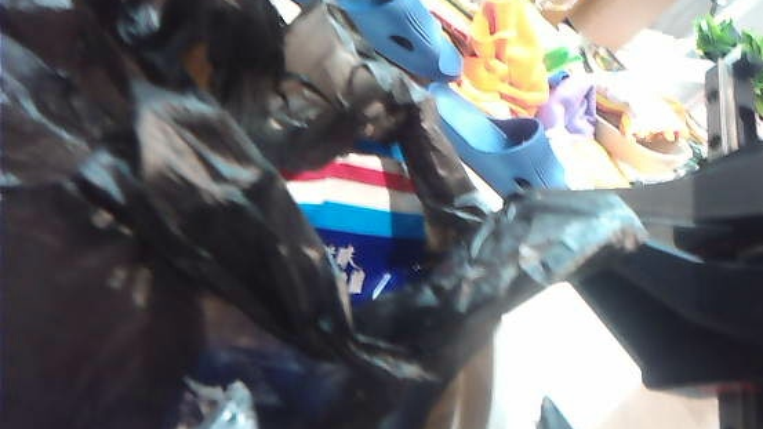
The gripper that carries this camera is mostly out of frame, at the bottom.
[INFO] the crinkled black garbage bag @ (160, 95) target offset from the gripper tips (inches; positive means right and up and forward): [-1.8, +1.3, +1.8]
